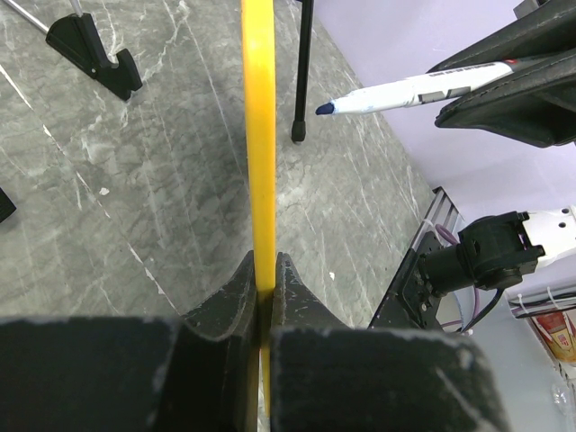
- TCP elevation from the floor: 5.5 inches
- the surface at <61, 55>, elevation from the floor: 0.0 inches
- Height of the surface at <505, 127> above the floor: 8.9 inches
